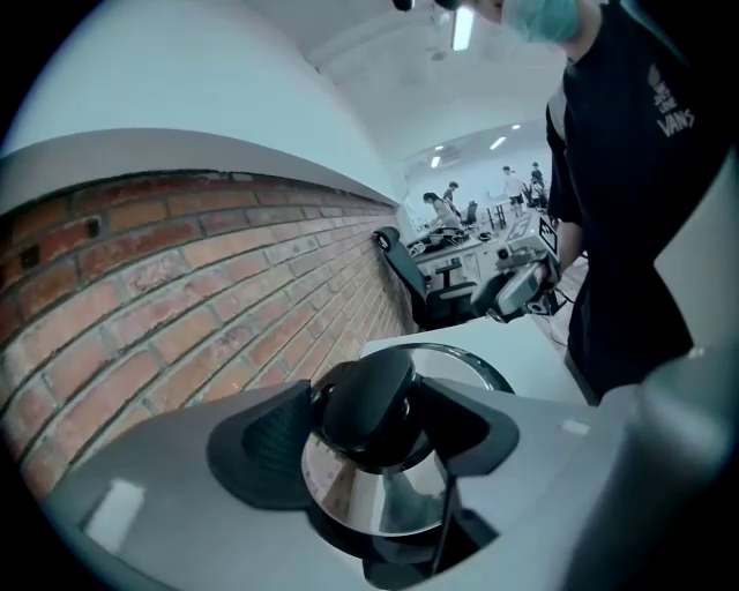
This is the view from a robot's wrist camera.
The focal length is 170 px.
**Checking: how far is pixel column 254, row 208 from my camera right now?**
Approximately 387 mm

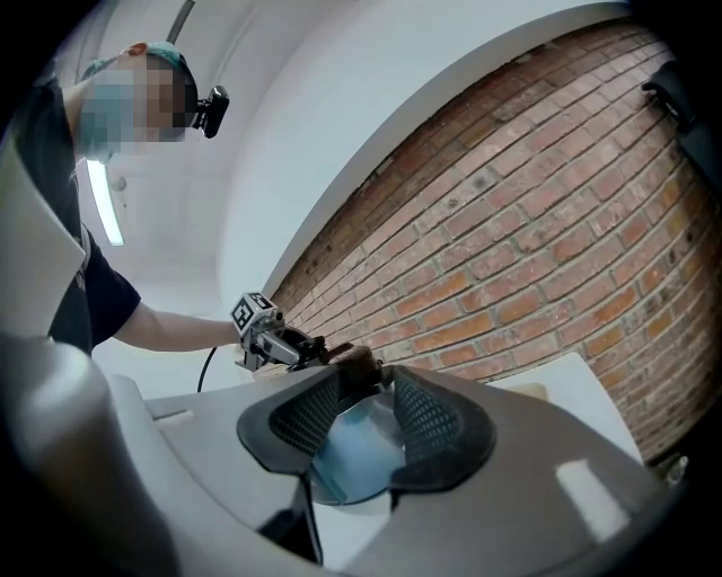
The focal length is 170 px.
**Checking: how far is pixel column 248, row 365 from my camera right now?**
Approximately 308 mm

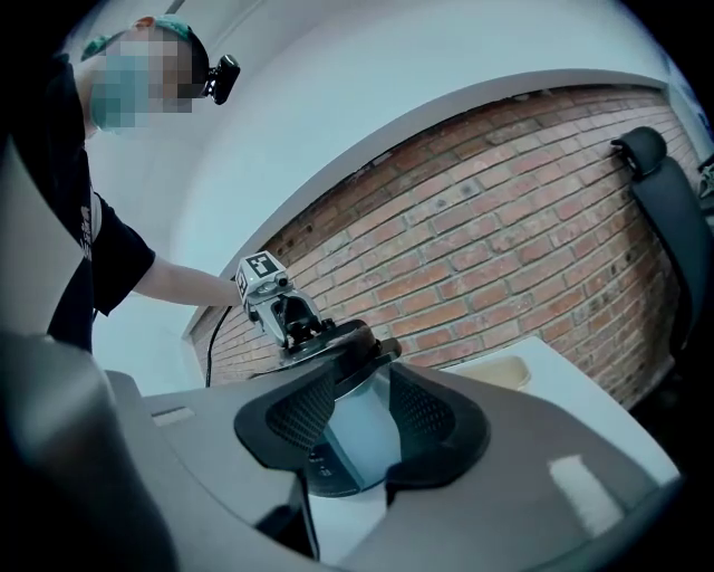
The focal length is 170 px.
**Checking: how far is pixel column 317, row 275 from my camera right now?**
Approximately 632 mm

